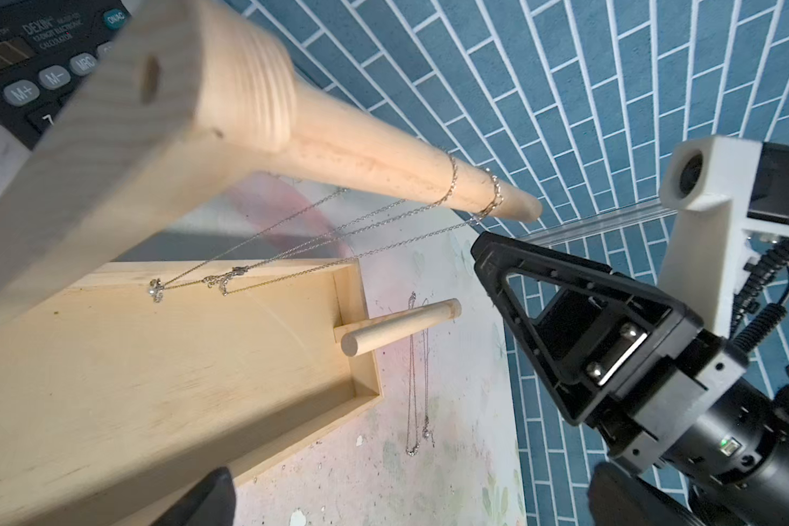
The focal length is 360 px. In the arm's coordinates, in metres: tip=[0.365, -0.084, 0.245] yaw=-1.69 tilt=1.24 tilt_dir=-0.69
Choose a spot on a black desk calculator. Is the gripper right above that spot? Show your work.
Black desk calculator: at (16, 13)
Going straight down, the gripper lands at: (78, 461)
Gap right in the picture ~ -0.107 m
Gap up in the picture ~ 0.219 m
Picture right, in the arm's axes = (cos(yaw), sin(yaw)) = (cos(-1.69), sin(-1.69)) = (-0.119, -0.993)
Picture up, in the arm's axes = (-sin(yaw), cos(yaw)) = (0.993, -0.119)
Move = gap right * picture right + gap up * picture up = -0.107 * (-0.119, -0.993) + 0.219 * (0.993, -0.119) = (0.230, 0.080) m
Goal = tip + move = (0.365, -0.084) + (0.230, 0.080) = (0.595, -0.004) m
Length of the move = sqrt(0.230**2 + 0.080**2) = 0.244 m
Lined up (within 0.02 m)? 0.244 >= 0.02, so no
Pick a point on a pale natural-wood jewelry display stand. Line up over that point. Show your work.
Pale natural-wood jewelry display stand: at (85, 396)
Going straight down, the gripper lands at: (78, 461)
Gap right in the picture ~ -0.007 m
Gap up in the picture ~ 0.032 m
Picture right, in the arm's axes = (cos(yaw), sin(yaw)) = (cos(-1.69), sin(-1.69)) = (-0.119, -0.993)
Picture up, in the arm's axes = (-sin(yaw), cos(yaw)) = (0.993, -0.119)
Move = gap right * picture right + gap up * picture up = -0.007 * (-0.119, -0.993) + 0.032 * (0.993, -0.119) = (0.033, 0.003) m
Goal = tip + move = (0.365, -0.084) + (0.033, 0.003) = (0.398, -0.081) m
Length of the move = sqrt(0.033**2 + 0.003**2) = 0.033 m
Lined up to begin with (within 0.02 m)? 0.033 >= 0.02, so no
